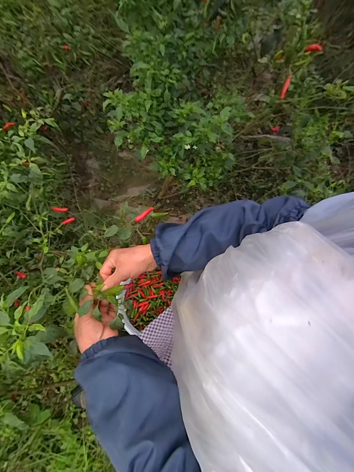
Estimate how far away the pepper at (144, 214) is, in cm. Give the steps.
Opposite edges: (135, 221), (154, 208)
Physical size ≈ 4.5 cm
Size in pixels = √((154 - 135)² + (221 - 208)²) = 23 px
Focal length ≈ 240 px
Depth = focal length · physical size / size in pixels = 240 · 4.5 / 23 = 47.0 cm
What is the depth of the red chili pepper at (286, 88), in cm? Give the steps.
Opposite edges: (290, 75), (280, 99)
Physical size ≈ 5.6 cm
Size in pixels = √((290 - 280)² + (99 - 75)²) = 26 px
Depth = focal length · physical size / size in pixels = 240 · 5.6 / 26 = 51.7 cm
